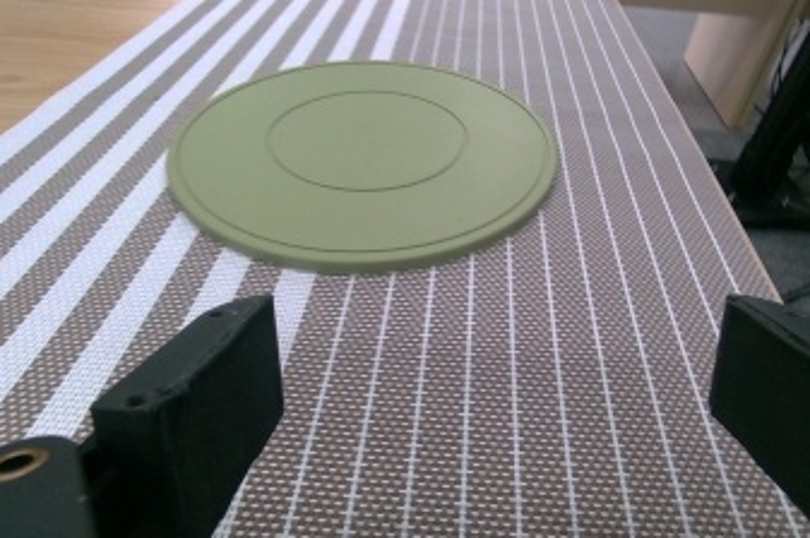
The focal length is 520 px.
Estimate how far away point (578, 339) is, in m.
0.157
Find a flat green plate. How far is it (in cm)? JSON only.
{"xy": [359, 164], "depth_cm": 21.0}
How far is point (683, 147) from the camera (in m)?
0.243
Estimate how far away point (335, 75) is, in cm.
26.6
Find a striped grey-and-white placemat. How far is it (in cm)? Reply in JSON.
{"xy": [522, 397], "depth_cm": 14.2}
